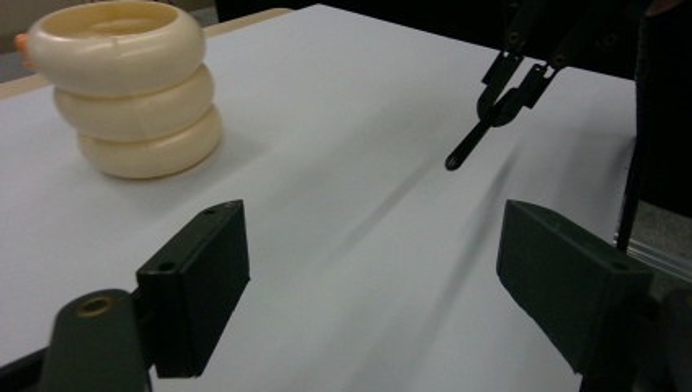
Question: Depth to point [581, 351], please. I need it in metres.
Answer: About 0.072 metres from the camera.

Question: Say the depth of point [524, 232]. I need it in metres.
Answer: Looks like 0.091 metres.

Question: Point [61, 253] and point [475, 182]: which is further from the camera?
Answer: Point [475, 182] sits farther back.

